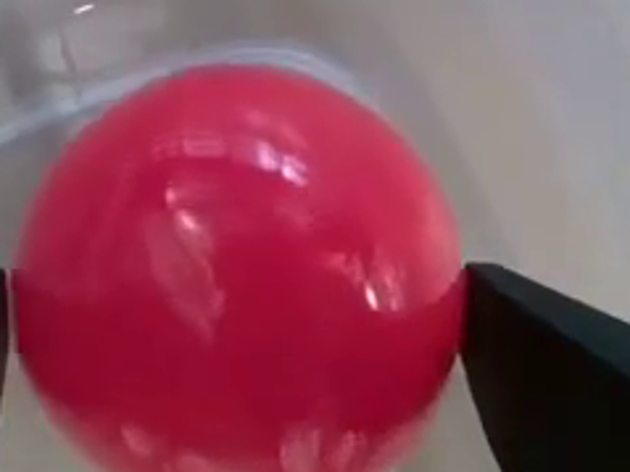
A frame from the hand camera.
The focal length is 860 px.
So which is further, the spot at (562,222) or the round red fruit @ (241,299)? The spot at (562,222)
